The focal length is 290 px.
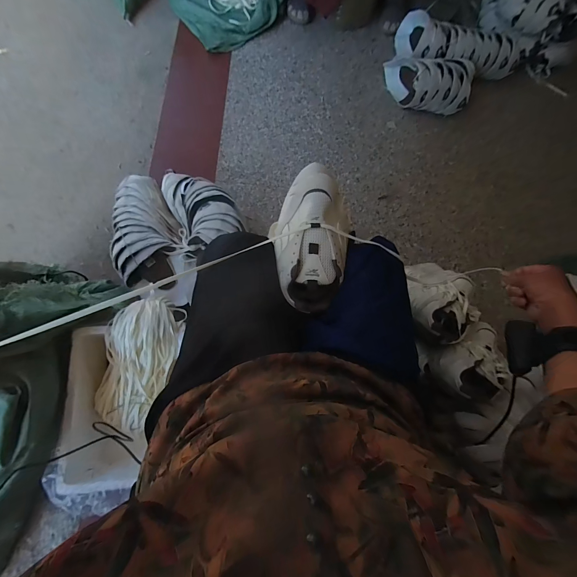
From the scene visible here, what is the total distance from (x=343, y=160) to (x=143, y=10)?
1027 mm

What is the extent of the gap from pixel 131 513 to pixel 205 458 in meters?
0.056

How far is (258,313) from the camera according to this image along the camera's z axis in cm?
46.9

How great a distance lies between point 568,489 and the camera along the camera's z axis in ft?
0.779

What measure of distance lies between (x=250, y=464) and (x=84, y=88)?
1.437 m

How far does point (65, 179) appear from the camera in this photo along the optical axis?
984mm

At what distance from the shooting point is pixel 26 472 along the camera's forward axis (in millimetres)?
715

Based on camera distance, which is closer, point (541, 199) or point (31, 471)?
point (31, 471)

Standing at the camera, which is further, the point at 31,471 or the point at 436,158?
the point at 436,158

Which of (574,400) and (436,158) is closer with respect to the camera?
(574,400)

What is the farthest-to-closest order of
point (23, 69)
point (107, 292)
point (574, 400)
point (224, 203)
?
point (23, 69)
point (224, 203)
point (107, 292)
point (574, 400)

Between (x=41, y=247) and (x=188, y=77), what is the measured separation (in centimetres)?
80.2

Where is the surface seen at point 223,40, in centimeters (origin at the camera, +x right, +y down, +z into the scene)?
(-25.5, -96.7, 111.9)

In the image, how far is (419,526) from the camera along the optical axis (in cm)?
19.8

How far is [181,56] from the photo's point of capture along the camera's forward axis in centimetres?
110.5

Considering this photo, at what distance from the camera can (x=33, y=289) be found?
537 millimetres

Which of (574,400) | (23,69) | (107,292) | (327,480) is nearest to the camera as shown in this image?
(327,480)

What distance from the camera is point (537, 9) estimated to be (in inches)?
42.76

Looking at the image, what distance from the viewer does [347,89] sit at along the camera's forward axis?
1.136m

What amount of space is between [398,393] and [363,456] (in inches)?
7.21

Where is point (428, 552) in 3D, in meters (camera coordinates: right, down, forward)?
(0.089, 0.167, 0.182)

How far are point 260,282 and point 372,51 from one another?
1279mm

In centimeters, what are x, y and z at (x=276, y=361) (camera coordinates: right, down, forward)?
(-1.6, 10.0, 39.3)
